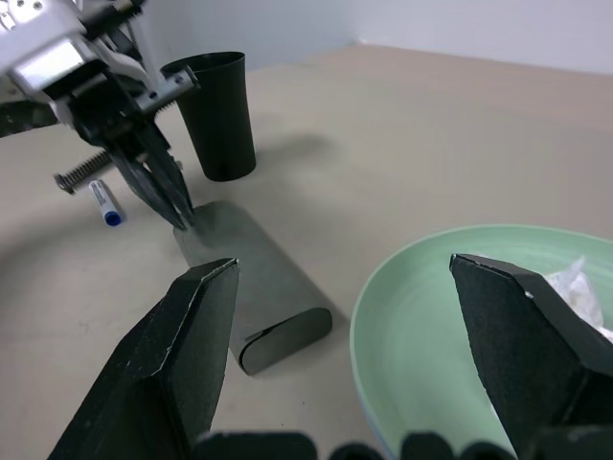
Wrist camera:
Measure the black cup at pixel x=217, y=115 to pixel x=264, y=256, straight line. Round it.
Going straight from the black cup at pixel x=217, y=115 to pixel x=264, y=256 covers 0.17m.
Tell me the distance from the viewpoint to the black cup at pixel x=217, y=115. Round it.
Along the camera's viewing axis, the black cup at pixel x=217, y=115 is 0.35m out.
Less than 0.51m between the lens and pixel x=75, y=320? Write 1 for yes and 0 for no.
1
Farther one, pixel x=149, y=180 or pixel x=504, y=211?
In terms of distance to the camera, between pixel x=149, y=180 and pixel x=504, y=211 the larger belongs to pixel x=504, y=211.
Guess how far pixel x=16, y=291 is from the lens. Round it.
The depth of pixel x=16, y=291 is 0.30m.
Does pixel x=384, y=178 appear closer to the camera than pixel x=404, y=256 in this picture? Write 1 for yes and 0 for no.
0
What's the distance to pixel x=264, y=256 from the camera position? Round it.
From the lens, pixel x=264, y=256 is about 0.25m away.
